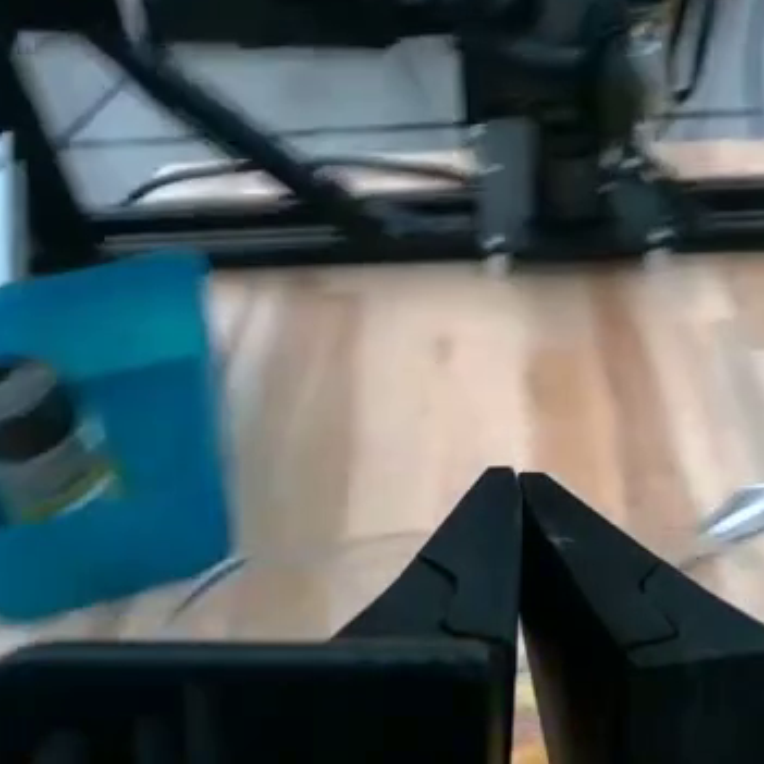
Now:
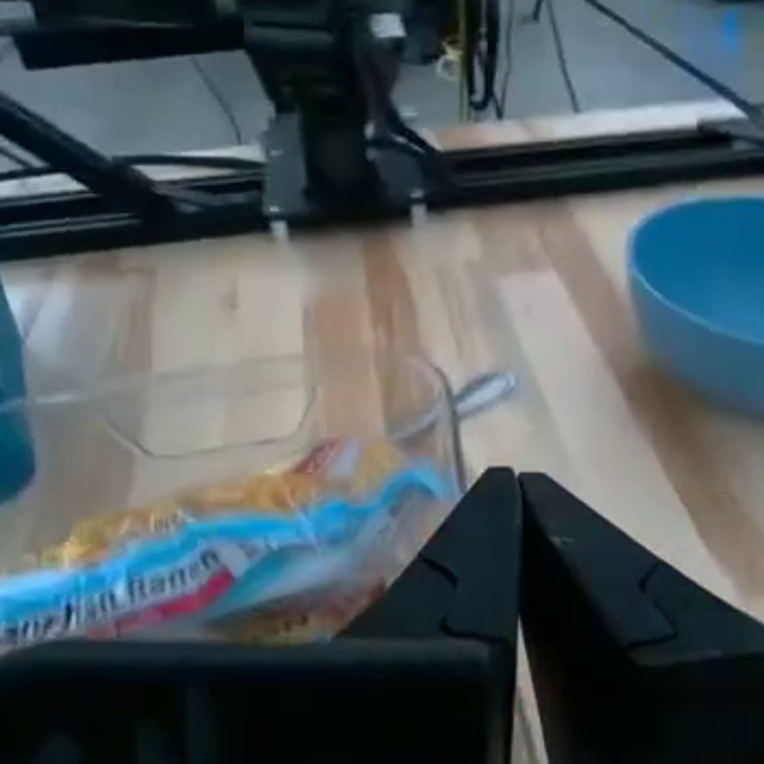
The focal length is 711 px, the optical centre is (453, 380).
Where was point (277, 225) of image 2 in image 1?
[496, 258]
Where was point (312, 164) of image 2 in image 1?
[540, 194]
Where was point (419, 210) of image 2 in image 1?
[657, 253]
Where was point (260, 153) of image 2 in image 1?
[473, 164]
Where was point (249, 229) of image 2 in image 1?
[461, 257]
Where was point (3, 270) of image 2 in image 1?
[210, 285]
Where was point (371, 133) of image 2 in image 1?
[607, 163]
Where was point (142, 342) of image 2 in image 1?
[348, 387]
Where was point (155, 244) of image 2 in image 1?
[361, 265]
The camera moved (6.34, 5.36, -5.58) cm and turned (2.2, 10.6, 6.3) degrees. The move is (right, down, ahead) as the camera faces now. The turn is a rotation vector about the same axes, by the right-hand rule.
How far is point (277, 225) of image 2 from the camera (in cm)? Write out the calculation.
Same point in image 1: (496, 258)
Lens distortion: small
With the camera's turn undone = (496, 258) rotated by (-2.2, -10.6, -6.3) degrees = (352, 288)
Shift in x = 352 - 277 = 75 px
Pixels from centre = 352 - 453 = -101 px
Depth = (focal length · move right - pixels from centre · move ahead) / shift = (711 · 6.34 - (-101) · (-5.58)) / 75 = (4507.74 - 563.58) / 75 = 3944.16 / 75 = 52.6 cm
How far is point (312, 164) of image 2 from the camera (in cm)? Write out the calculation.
Same point in image 1: (540, 194)
Lens distortion: small
With the camera's turn undone = (540, 194) rotated by (-2.2, -10.6, -6.3) degrees = (389, 222)
Shift in x = 389 - 312 = 77 px
Pixels from centre = 389 - 453 = -64 px
Depth = (focal length · move right - pixels from centre · move ahead) / shift = (711 · 6.34 - (-64) · (-5.58)) / 77 = (4507.74 - 357.12) / 77 = 4150.62 / 77 = 53.9 cm
